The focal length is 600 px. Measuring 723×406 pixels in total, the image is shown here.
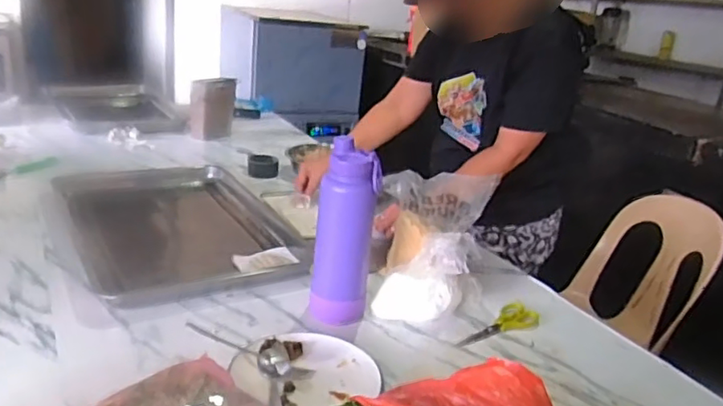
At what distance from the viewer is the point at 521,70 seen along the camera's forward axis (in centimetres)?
124.4

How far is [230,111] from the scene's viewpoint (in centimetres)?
199.0

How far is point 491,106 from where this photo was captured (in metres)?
1.287

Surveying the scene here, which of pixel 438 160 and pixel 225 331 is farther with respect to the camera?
pixel 438 160

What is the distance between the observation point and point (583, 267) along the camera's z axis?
1755 millimetres

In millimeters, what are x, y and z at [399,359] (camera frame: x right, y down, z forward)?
(59, 241, 917)

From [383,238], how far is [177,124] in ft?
3.996

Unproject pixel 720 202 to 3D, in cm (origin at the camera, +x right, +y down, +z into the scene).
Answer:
(102.7, -0.1, 170.5)

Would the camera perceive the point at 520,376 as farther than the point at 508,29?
No

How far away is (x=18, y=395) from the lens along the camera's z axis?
2.505ft

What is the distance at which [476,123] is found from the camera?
1.328 meters

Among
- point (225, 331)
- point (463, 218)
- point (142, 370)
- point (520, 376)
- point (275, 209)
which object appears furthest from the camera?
point (275, 209)

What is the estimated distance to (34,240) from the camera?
119.3cm

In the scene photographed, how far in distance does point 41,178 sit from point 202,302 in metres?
0.825

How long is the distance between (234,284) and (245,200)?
41.4 cm

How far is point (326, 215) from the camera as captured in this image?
3.079ft

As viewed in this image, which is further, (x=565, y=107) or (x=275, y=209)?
(x=275, y=209)

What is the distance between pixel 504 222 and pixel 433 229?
33.9 cm

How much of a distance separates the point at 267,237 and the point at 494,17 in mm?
678

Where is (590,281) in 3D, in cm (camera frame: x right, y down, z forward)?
(65.7, 22.4, 170.6)

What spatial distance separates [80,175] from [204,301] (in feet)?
2.699

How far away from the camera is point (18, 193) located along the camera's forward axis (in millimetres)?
1424

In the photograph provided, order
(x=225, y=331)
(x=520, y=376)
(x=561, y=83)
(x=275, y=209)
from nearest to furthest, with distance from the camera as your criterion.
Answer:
(x=520, y=376), (x=225, y=331), (x=561, y=83), (x=275, y=209)
